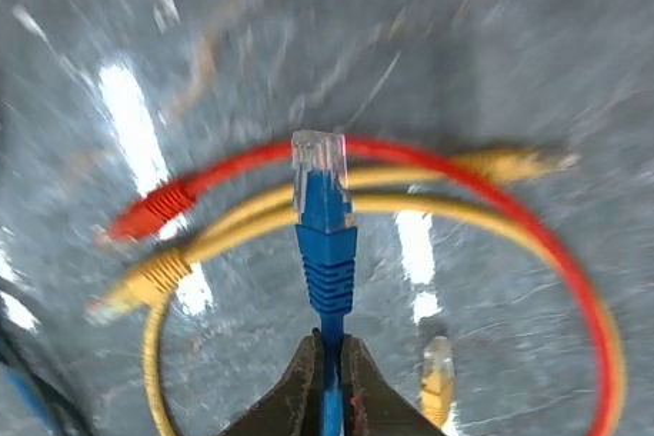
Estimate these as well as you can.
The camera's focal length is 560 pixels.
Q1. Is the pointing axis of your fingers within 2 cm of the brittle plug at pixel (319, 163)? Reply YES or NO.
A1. NO.

